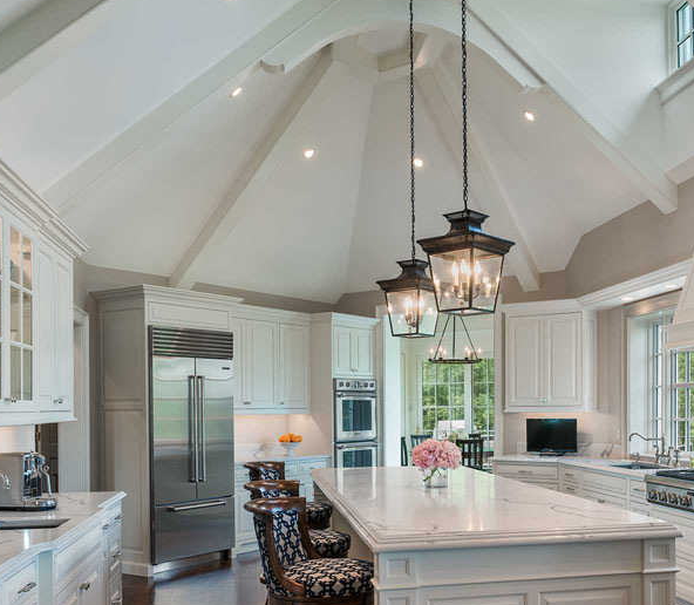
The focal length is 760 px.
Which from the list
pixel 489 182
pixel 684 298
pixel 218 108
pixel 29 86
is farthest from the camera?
pixel 489 182

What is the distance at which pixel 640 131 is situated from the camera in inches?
230

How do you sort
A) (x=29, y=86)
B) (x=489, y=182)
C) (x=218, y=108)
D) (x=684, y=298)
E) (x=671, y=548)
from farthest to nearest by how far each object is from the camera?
1. (x=489, y=182)
2. (x=218, y=108)
3. (x=684, y=298)
4. (x=29, y=86)
5. (x=671, y=548)

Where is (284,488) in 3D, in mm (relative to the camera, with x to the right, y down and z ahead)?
(-392, 1193, 4912)

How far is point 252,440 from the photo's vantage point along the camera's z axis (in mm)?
8474

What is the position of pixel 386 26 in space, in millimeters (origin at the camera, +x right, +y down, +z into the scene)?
(318, -2108, 5974)

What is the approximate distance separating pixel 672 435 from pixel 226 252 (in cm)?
486

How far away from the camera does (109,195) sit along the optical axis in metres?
6.64

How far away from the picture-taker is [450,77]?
22.7ft

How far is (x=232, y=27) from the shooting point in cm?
527

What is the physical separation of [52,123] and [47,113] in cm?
14

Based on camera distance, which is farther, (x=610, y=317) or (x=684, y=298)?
(x=610, y=317)

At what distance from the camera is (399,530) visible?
9.75 ft

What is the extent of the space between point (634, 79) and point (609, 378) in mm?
2949

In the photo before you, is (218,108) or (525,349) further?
(525,349)

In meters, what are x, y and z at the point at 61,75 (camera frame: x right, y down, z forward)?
(-1.55, -1.24, 4.51)

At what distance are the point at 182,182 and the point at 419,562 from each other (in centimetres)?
509

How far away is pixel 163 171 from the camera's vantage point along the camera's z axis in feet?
22.7

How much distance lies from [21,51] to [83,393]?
12.8 feet

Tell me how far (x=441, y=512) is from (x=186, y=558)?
14.4ft

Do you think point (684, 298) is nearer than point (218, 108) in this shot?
Yes

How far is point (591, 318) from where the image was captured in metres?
7.55

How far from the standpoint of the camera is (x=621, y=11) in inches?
227
